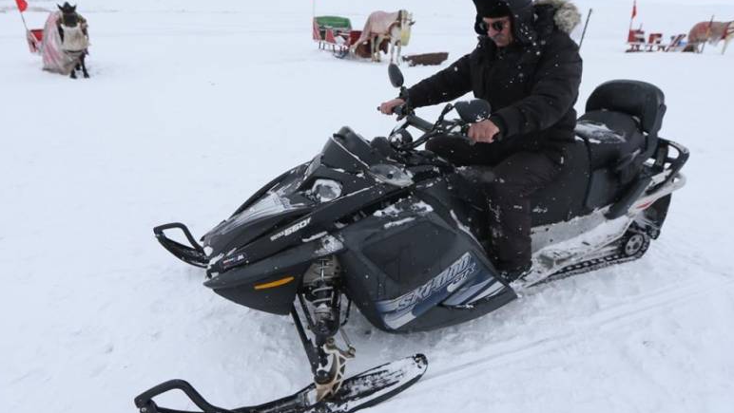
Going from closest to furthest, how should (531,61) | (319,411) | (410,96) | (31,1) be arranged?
(319,411), (531,61), (410,96), (31,1)

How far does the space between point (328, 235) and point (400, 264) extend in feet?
1.37

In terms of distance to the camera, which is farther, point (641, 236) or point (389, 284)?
point (641, 236)

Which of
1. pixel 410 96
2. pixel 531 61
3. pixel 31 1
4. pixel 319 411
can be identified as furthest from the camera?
pixel 31 1

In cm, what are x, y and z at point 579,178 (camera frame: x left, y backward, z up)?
(-136, -289, 19)

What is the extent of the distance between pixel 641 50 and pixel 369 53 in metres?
12.6

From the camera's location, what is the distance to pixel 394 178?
2.34 m

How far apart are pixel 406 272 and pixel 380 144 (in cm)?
75

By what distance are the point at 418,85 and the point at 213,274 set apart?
77.6 inches

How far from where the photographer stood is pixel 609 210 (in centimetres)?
320

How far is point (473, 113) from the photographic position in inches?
78.1

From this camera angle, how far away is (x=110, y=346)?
8.37 ft

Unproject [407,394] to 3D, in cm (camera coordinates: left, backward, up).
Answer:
(-21, -235, -98)

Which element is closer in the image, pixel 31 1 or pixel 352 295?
pixel 352 295

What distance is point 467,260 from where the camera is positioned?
252cm

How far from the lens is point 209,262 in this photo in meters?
2.26

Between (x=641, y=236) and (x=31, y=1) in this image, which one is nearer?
(x=641, y=236)

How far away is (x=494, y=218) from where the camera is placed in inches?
104

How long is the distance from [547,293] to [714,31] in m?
23.5

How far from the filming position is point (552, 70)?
2466 millimetres

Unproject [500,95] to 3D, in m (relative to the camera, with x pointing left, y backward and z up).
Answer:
(-0.82, -2.72, 0.69)

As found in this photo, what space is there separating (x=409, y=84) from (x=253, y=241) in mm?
8354

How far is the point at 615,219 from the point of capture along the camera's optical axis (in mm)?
3285
